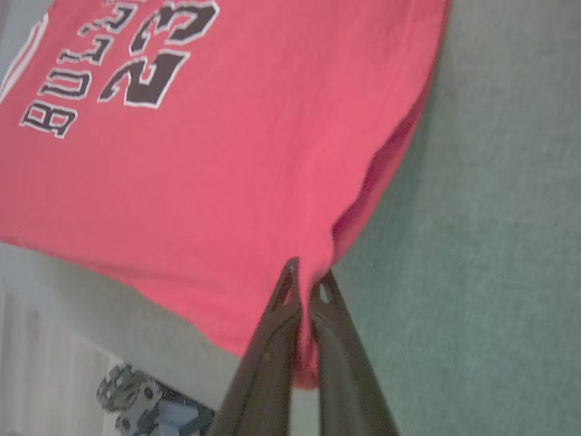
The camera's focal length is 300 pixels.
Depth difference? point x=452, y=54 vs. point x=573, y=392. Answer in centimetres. 3.7 centimetres
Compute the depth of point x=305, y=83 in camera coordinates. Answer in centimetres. 20.0 centimetres
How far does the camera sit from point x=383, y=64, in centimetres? 18.1 centimetres
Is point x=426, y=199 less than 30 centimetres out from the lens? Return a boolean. true
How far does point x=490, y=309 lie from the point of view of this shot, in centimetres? 14.4 centimetres
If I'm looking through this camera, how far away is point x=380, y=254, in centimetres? 17.2 centimetres
